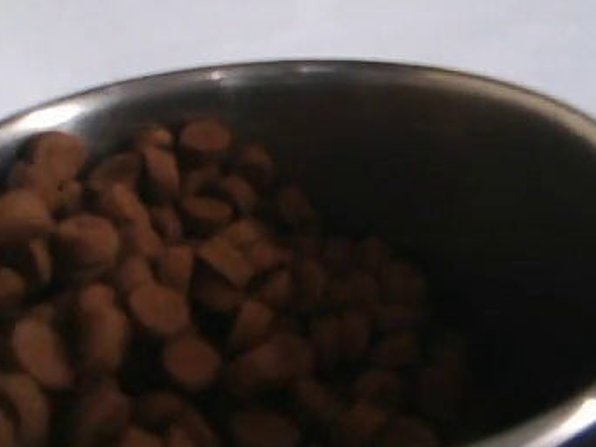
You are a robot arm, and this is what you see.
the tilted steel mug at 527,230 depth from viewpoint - 12.1 centimeters.
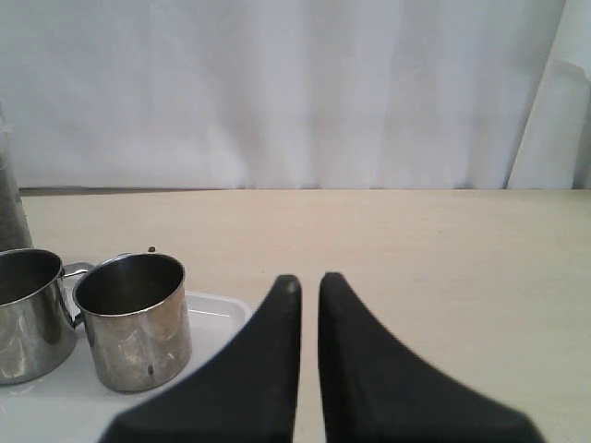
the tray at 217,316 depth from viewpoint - 44.3 centimeters.
